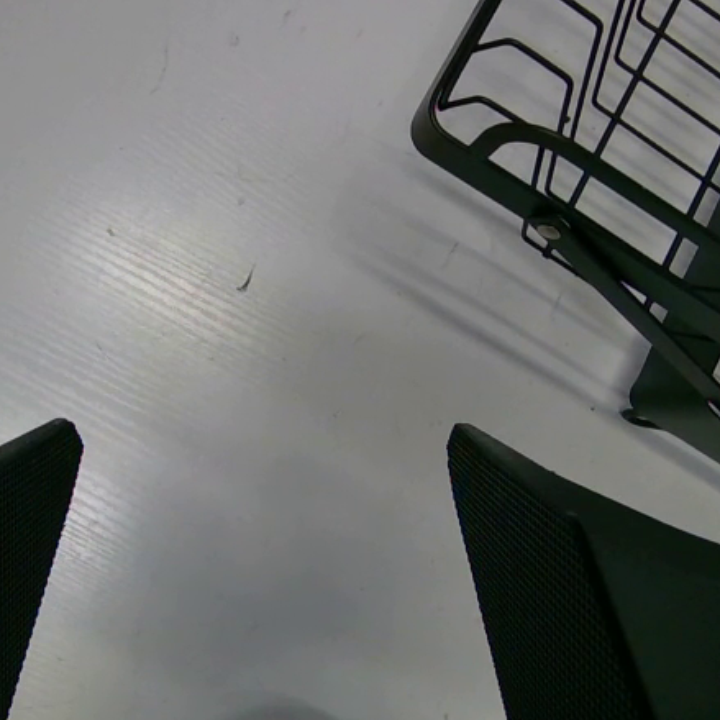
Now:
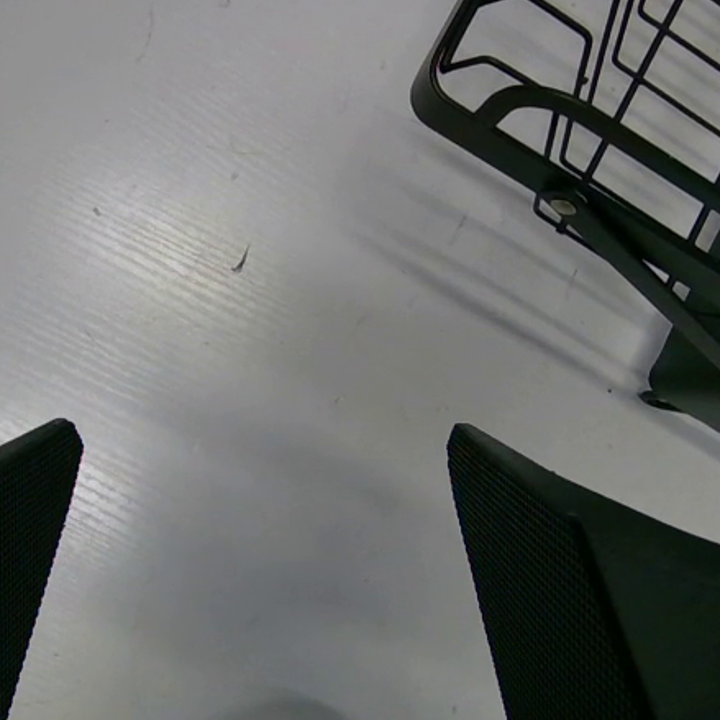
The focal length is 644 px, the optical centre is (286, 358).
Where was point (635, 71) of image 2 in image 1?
[612, 112]
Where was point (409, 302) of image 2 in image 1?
[404, 322]
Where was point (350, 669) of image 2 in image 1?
[345, 677]
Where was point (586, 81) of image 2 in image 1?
[568, 120]
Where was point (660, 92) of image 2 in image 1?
[635, 132]
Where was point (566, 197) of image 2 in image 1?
[551, 223]
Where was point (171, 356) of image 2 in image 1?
[178, 370]
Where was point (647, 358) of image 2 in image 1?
[627, 378]
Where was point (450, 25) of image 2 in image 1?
[446, 68]
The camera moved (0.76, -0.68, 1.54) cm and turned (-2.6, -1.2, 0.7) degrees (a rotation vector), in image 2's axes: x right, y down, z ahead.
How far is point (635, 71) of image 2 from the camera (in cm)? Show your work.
Same point in image 1: (612, 112)
Lens distortion: small
With the camera's turn undone = (612, 112) rotated by (2.6, 1.2, -0.7) degrees = (632, 71)
Parallax in x = 632 − 635 = -3 px, too small to triangulate
Estimated depth ≈ 32.2 cm
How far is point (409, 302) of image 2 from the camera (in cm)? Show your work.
Same point in image 1: (404, 322)
Lens distortion: small
With the camera's turn undone = (404, 322) rotated by (2.6, 1.2, -0.7) degrees = (418, 291)
Parallax in y = 291 − 302 = -11 px
Pixels from centre = 291 − 358 = -67 px
Depth = (focal length × move down − pixels from centre × move ahead) ÷ parallax = (644 × (-0.68) − (-67) × 1.54) ÷ (-11) = (-437.92 − (-103.18)) ÷ (-11) = -334.74 ÷ (-11) = 30.4 cm
